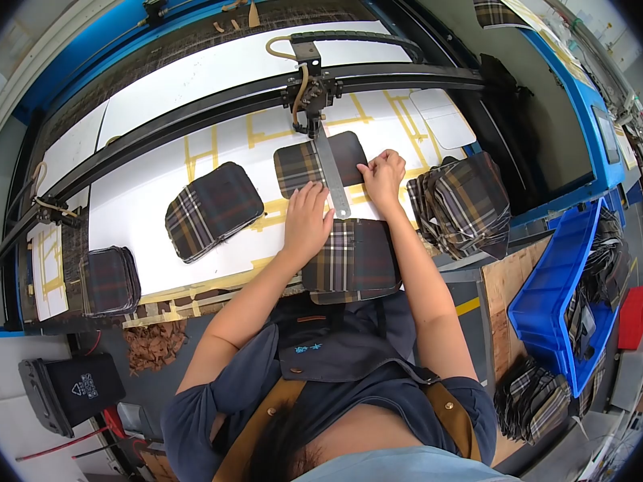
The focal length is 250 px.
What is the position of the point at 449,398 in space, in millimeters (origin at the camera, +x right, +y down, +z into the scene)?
(159, 195, 229)

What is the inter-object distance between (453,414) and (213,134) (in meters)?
0.704

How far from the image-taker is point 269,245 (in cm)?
49.1

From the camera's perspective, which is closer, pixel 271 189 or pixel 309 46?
pixel 309 46

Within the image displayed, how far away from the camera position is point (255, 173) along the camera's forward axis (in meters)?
0.514

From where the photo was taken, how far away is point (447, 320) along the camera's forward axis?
0.365 metres

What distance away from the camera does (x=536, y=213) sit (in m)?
0.386

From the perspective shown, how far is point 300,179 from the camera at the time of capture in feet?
1.690

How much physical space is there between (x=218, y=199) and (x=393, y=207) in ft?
1.117

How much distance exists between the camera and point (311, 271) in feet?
1.569

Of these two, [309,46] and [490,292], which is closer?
[309,46]

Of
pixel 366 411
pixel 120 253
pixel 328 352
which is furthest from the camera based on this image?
pixel 120 253

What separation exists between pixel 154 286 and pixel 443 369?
0.584m

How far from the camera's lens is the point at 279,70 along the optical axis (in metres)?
0.567

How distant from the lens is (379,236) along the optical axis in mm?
492

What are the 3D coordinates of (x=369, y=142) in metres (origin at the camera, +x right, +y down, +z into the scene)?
(0.110, -0.225, 0.525)

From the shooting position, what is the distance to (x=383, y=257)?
486 millimetres

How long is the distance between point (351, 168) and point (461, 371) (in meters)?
0.442

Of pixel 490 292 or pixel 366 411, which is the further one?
pixel 490 292

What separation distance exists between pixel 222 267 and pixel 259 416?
0.337m

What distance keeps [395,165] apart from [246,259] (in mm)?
362

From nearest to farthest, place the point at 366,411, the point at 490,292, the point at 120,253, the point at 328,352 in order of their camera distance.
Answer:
the point at 366,411 → the point at 328,352 → the point at 120,253 → the point at 490,292

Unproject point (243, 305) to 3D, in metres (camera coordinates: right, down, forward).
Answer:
(-0.134, 0.112, 0.401)
